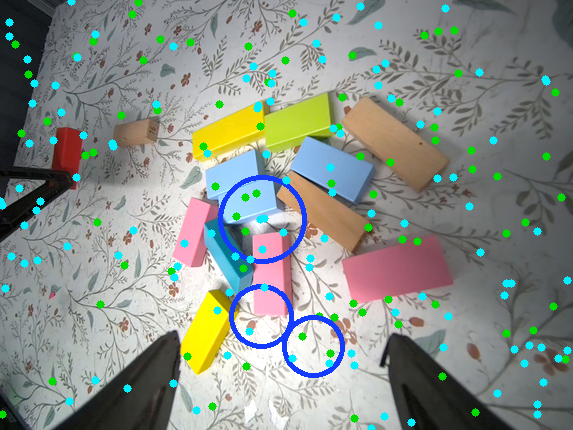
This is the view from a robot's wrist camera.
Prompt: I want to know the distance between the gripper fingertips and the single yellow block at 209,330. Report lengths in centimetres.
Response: 14.1 cm

